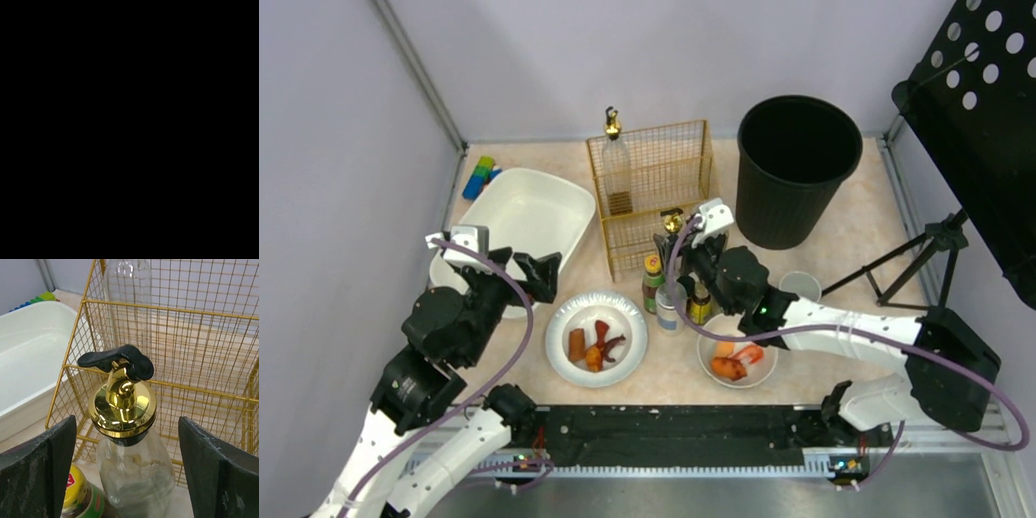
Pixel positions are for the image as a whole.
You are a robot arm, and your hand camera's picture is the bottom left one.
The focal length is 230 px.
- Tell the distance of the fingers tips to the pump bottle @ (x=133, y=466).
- Around 0.027m, I'd say.
